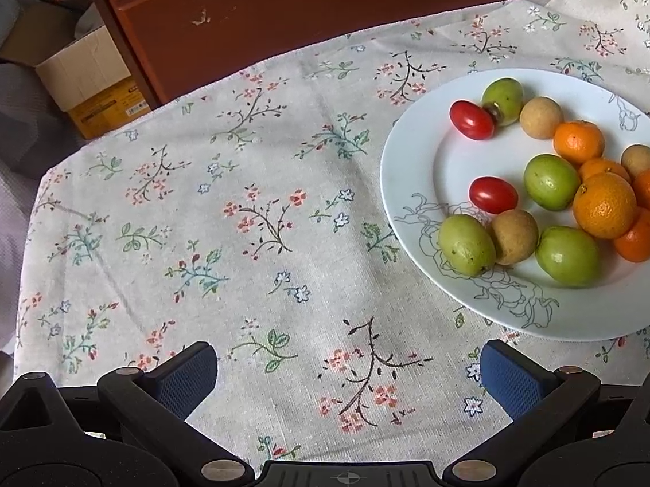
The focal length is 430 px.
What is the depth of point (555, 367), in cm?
17.8
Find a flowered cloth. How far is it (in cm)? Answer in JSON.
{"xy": [229, 220], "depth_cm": 26.1}
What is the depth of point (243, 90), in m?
0.324
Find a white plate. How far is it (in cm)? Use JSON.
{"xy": [429, 166], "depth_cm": 24.9}
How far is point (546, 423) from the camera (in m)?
0.073
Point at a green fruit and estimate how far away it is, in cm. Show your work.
Pixel: (464, 241)
Edges: (449, 216), (483, 272)
Size in pixels = sqrt((483 - 449)**2 + (272 - 216)**2) = 66 px
Real size ~ 3.1 cm
Depth = focal length * real size / size in pixels = 430 * 3.1 / 66 = 20.2 cm
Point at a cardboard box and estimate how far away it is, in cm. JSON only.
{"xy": [89, 81], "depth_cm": 39.4}
